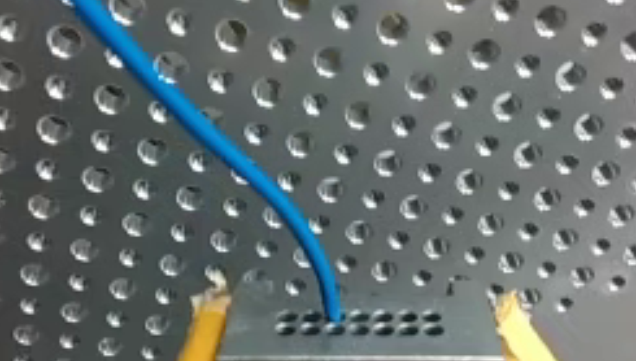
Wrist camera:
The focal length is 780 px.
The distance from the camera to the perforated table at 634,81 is 0.236 m.
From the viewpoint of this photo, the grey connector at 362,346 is 0.111 m away.
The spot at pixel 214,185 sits 0.246 m from the camera.
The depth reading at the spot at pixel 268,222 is 0.256 m.
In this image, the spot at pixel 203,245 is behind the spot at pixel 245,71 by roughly 0.034 m.
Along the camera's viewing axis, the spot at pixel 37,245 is 0.256 m out.
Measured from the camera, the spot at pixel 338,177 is 0.248 m away.
